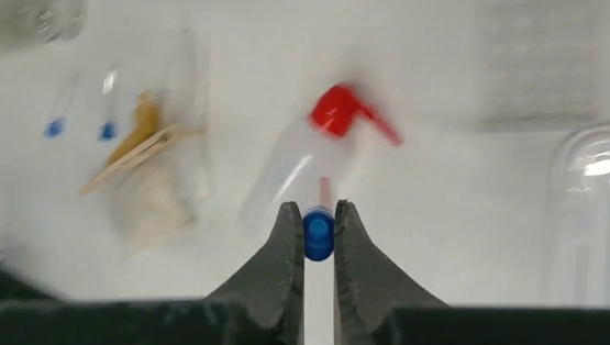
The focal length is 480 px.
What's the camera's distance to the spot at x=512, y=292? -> The spot at x=512, y=292 sits 367 mm from the camera.
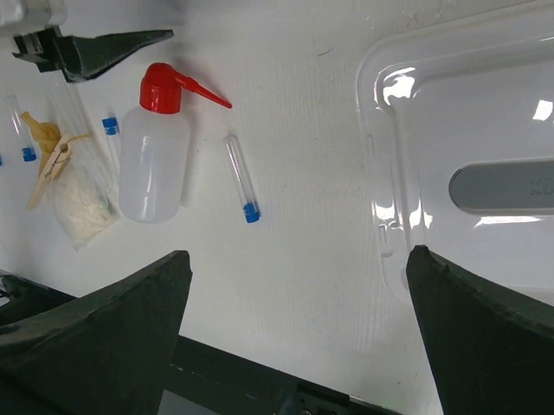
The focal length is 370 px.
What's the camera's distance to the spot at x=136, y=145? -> The spot at x=136, y=145 sits 342 mm from the camera.
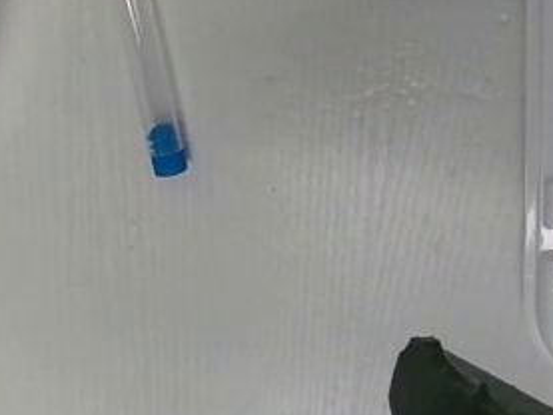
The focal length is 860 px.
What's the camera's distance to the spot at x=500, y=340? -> The spot at x=500, y=340 sits 319 mm from the camera.
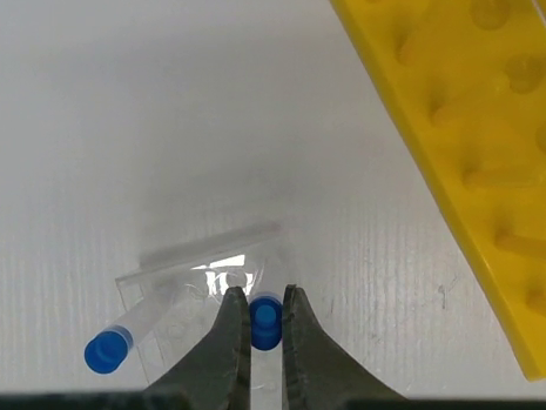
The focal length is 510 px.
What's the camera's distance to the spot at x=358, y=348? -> The spot at x=358, y=348 sits 248 mm from the camera.
